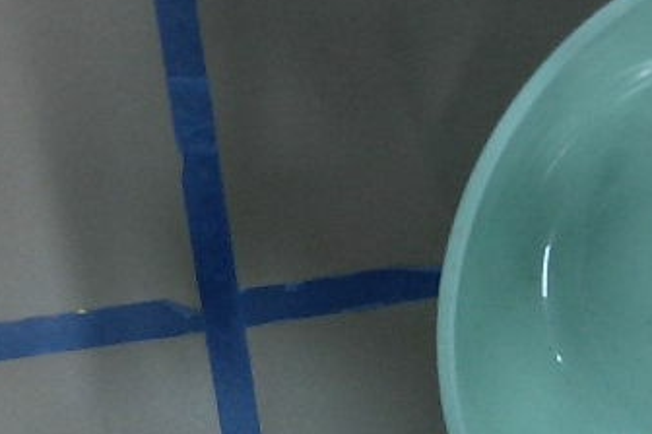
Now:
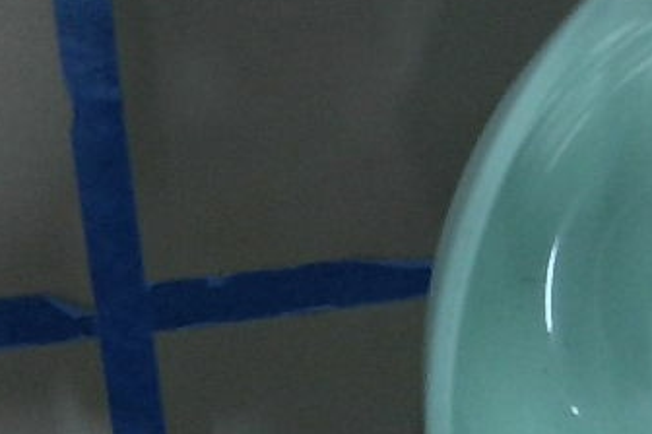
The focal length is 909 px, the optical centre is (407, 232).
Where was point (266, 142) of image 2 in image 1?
[326, 180]
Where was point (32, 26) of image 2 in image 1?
[152, 102]
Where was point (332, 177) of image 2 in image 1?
[377, 204]
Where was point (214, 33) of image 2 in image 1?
[284, 100]
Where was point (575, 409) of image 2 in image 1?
[575, 380]
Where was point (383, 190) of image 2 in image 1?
[416, 213]
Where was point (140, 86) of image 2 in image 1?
[231, 142]
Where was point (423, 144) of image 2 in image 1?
[446, 176]
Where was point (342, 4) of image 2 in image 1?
[379, 74]
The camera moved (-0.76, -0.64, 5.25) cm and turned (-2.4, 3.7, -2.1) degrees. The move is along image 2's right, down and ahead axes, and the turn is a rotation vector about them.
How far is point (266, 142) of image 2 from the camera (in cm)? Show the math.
In image 1: (326, 180)
Lens distortion: small
Without the rotation = (326, 180) rotated by (2.4, -3.7, 2.1) degrees = (269, 137)
Disparity in y = 137 - 142 = -5 px, too small to triangulate
Estimated depth: about 17.4 cm
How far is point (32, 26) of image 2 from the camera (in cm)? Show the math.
In image 1: (152, 102)
Lens distortion: small
Without the rotation = (152, 102) rotated by (2.4, -3.7, 2.1) degrees = (91, 49)
Disparity in x = 91 - 32 = 59 px
Pixels from centre = 91 - 407 = -316 px
Depth = (focal length * move right - pixels from centre * move ahead) / disparity = (909 * (-0.76) - (-316) * 5.25) / 59 = (-690.84 - (-1659)) / 59 = 968.16 / 59 = 16.4 cm
